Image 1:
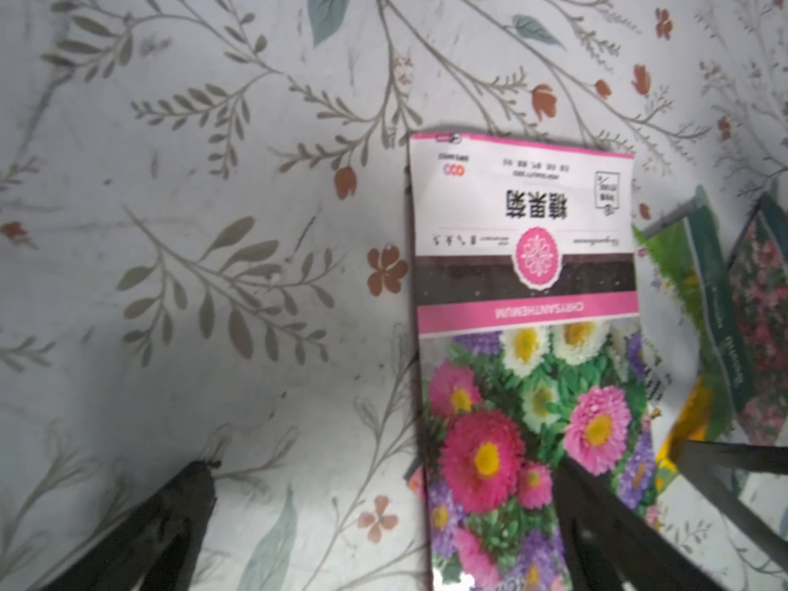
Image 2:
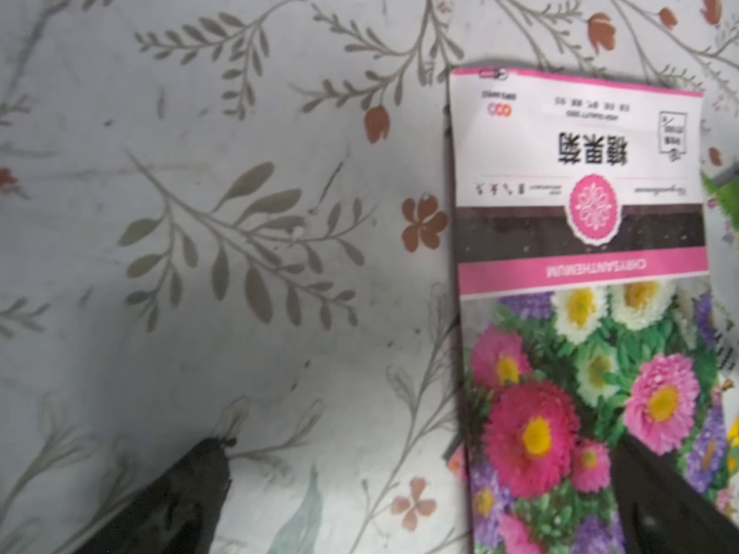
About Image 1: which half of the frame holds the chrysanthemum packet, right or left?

right

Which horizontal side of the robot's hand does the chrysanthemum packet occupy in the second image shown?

right

